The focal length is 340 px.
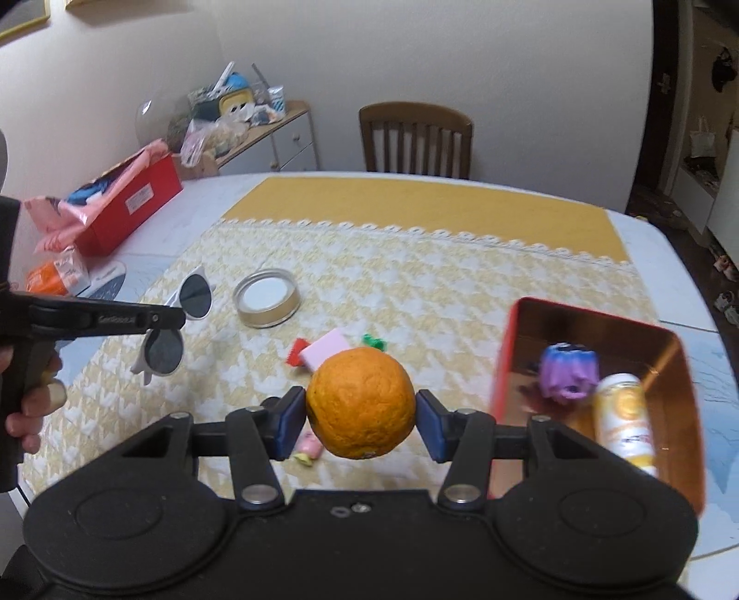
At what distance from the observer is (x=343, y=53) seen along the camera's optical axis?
959mm

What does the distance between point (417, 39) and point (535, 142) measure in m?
0.551

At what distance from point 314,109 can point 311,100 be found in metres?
0.039

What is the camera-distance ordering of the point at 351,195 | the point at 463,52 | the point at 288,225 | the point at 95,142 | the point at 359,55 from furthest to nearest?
the point at 359,55 → the point at 463,52 → the point at 95,142 → the point at 351,195 → the point at 288,225

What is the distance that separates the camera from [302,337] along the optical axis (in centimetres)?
35.3

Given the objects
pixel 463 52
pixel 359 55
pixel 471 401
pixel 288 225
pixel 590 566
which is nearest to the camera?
pixel 590 566

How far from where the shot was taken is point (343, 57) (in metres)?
0.968

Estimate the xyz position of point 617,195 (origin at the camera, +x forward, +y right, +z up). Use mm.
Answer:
(1016, 999, 471)

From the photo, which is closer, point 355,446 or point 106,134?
point 355,446

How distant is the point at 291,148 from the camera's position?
42.66 inches

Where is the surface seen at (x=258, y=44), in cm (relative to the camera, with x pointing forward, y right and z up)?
(96.3, -40.1, 103.9)

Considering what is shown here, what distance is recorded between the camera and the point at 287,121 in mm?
1023

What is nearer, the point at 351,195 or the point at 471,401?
the point at 471,401

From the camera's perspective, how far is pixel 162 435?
0.076m

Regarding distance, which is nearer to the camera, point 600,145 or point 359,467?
point 359,467

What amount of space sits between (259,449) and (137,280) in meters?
0.542

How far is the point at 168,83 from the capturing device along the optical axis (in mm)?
804

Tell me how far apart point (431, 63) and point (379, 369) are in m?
1.202

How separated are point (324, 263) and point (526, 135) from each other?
102.5 centimetres

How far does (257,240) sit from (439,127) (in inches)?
31.53

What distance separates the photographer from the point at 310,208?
0.548 meters

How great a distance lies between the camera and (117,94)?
2.096 ft

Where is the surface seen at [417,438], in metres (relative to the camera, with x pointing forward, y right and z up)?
(0.262, 0.043, -0.099)
